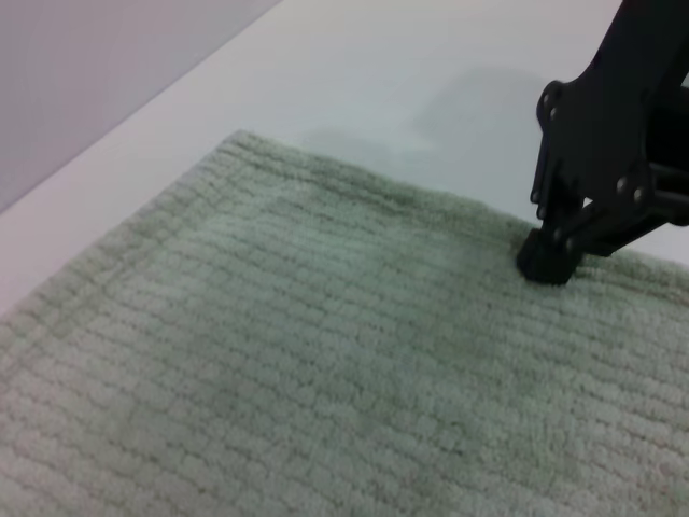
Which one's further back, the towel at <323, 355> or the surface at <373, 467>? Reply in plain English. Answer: Between the surface at <373, 467> and the towel at <323, 355>, the one that lies farther from the camera is the towel at <323, 355>.
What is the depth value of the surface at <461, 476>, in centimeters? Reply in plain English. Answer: Relative to the camera, the surface at <461, 476> sits at a depth of 20.8cm.
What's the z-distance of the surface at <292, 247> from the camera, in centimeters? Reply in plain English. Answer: From the lens, the surface at <292, 247> is about 28.6cm away.
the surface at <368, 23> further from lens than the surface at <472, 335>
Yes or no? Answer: yes
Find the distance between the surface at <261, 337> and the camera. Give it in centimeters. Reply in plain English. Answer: The surface at <261, 337> sits 25.1cm from the camera.
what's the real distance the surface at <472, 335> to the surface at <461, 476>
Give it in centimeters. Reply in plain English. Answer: A string stretched from the surface at <472, 335> to the surface at <461, 476> would measure 5.8cm.
